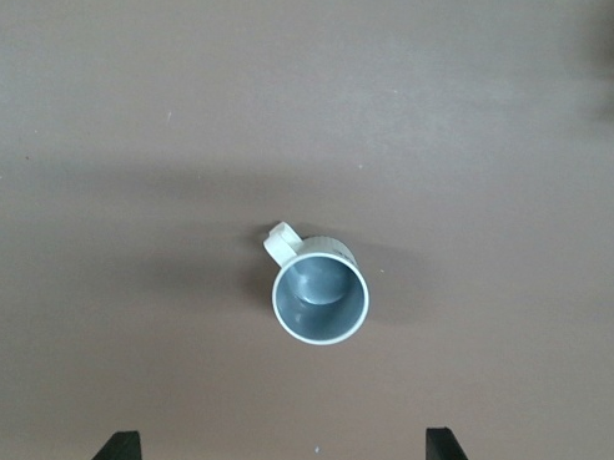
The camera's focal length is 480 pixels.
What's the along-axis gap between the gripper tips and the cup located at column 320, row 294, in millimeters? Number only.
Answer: 353
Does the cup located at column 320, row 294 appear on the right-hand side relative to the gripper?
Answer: yes
